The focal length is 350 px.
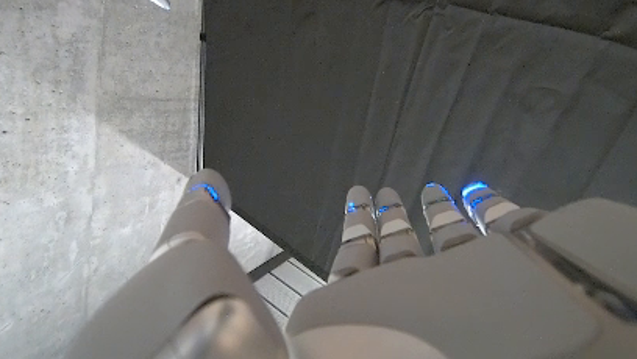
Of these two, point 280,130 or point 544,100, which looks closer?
point 544,100

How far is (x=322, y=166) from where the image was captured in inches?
40.03

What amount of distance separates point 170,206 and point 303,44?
849 mm

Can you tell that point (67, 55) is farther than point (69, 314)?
No

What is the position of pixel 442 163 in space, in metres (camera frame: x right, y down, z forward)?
(0.286, -0.036, 0.812)

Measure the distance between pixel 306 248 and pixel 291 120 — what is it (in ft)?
1.255

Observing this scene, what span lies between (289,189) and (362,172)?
28.4 cm

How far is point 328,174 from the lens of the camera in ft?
3.315

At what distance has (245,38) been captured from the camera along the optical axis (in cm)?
108.6

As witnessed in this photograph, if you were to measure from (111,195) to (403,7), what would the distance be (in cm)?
107.0

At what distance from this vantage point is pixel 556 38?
63.8 cm

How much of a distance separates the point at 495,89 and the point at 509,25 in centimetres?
11.2

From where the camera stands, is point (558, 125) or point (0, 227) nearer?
point (558, 125)

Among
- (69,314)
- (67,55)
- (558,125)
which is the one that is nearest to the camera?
(558,125)

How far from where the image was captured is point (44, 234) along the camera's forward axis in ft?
3.392

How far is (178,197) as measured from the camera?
141.7 cm

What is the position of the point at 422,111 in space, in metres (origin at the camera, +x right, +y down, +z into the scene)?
(0.240, -0.146, 0.810)

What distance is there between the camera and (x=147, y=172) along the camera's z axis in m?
1.254

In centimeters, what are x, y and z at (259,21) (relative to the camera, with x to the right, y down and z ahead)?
(-18.0, -44.4, 103.6)

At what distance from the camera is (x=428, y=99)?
79.5 centimetres

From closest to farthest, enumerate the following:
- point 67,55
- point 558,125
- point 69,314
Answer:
point 558,125
point 67,55
point 69,314

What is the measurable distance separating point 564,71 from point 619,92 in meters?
0.088

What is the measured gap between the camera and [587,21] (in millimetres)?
609
